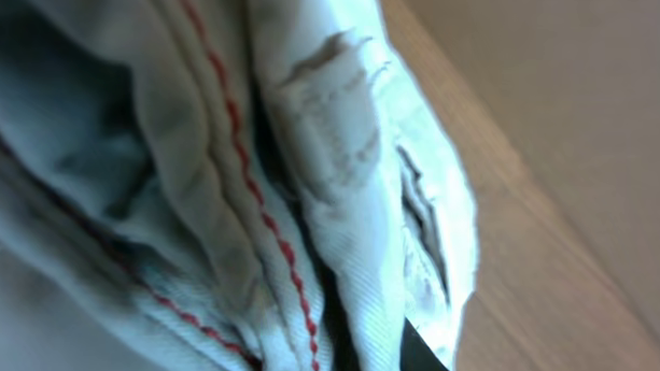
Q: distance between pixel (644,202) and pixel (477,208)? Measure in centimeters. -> 16.2 cm
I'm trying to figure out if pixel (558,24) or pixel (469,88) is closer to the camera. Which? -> pixel (558,24)
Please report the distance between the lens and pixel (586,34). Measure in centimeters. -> 28.4 cm
